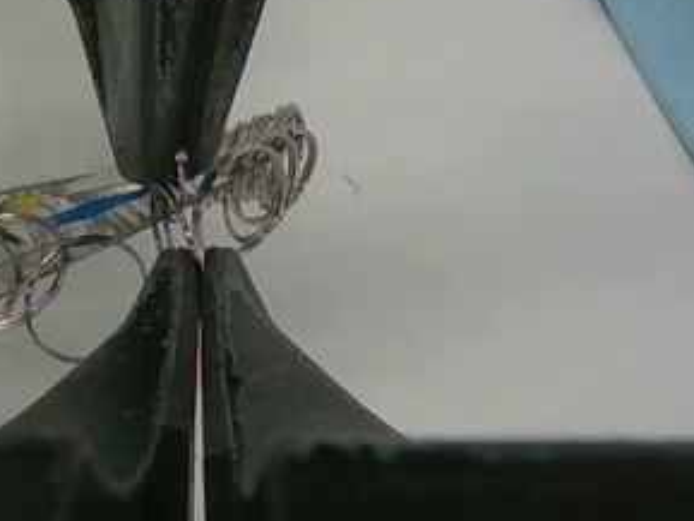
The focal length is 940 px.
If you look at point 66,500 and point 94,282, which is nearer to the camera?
point 66,500

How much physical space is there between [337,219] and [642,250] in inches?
6.47

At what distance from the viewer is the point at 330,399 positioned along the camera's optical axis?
90mm

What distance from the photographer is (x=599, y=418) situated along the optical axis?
44.2 cm

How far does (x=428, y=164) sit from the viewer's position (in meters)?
0.393

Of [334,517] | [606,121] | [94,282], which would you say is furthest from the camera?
[606,121]

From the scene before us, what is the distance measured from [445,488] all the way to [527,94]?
0.402 meters

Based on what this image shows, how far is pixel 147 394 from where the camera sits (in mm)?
87

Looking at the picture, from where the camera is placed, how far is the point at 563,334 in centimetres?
43.1

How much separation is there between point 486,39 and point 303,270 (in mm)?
134

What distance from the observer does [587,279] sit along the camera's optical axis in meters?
0.439

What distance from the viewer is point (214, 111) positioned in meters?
0.131

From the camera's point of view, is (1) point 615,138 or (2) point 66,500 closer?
(2) point 66,500

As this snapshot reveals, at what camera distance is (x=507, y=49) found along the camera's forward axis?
0.416m

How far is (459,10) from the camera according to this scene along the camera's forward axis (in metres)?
0.402

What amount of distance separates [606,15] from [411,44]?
0.369 ft

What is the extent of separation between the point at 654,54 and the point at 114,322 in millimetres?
284

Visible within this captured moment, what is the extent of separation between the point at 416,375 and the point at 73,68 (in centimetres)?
18.2

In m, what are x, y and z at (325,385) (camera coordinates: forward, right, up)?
(0.094, -0.002, -0.012)

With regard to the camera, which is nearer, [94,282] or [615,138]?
[94,282]

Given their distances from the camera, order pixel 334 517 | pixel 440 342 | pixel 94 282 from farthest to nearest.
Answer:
pixel 440 342 → pixel 94 282 → pixel 334 517

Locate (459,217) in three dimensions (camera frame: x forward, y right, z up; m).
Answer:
(0.401, 0.046, 0.019)

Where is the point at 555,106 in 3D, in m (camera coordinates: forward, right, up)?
(0.430, 0.092, 0.069)
